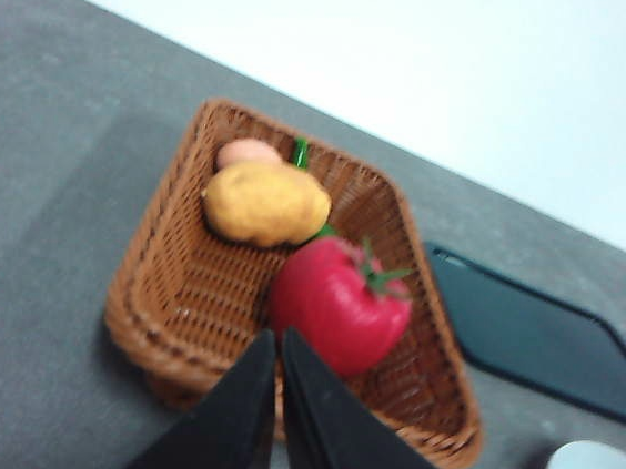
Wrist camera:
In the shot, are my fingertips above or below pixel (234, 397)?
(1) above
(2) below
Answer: 1
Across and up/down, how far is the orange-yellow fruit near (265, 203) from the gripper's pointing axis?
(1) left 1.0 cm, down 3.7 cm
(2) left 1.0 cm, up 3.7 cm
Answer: 1
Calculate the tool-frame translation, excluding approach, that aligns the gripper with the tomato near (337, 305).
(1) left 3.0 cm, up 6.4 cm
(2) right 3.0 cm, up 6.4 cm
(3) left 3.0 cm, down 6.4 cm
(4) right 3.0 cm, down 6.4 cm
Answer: 4
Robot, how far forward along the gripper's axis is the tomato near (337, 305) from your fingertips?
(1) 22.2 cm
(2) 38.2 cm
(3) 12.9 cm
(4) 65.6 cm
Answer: 3
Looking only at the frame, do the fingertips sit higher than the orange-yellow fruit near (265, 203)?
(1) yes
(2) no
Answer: 2
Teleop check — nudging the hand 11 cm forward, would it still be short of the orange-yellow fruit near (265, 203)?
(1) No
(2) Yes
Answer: 2
